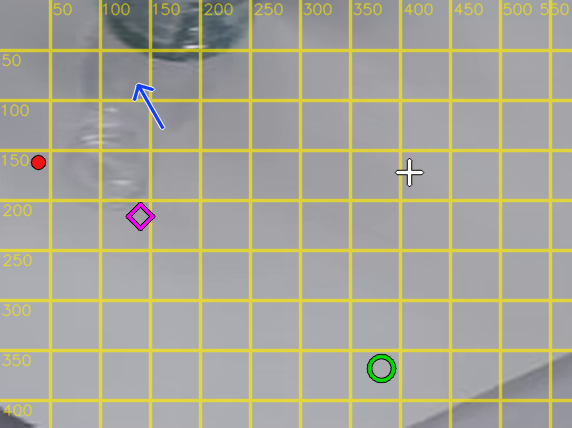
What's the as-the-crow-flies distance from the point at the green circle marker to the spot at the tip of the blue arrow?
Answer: 37 cm
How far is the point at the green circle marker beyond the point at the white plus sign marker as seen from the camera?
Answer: 13 cm
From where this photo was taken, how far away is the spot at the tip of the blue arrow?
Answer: 37 cm
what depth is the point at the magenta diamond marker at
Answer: 61 cm
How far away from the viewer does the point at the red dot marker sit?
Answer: 59 cm
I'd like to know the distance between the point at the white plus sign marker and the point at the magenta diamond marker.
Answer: 16 cm
